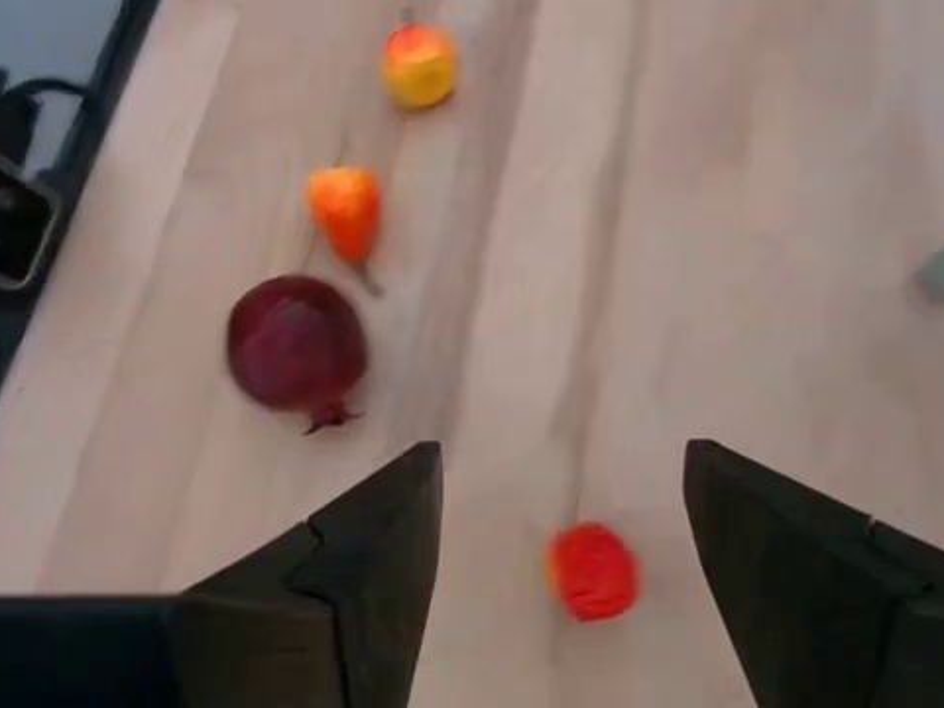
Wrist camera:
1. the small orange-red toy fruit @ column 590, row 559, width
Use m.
0.025 m
